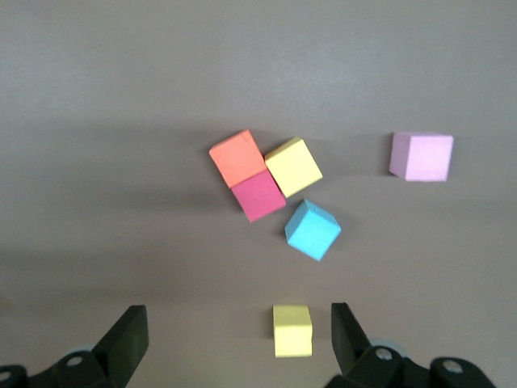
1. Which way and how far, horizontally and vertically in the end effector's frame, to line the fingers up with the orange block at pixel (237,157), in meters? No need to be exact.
0.02 meters left and 0.08 meters up
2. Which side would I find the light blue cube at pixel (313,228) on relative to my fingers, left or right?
Right
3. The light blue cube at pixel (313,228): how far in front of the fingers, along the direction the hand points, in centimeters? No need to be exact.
Approx. 30 centimeters
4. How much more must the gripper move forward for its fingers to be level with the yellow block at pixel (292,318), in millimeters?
Approx. 356 millimeters
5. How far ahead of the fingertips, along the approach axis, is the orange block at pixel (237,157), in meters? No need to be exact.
Approx. 0.29 meters
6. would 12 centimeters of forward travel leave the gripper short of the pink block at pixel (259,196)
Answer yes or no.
Yes
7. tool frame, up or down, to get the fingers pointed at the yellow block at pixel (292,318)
Down
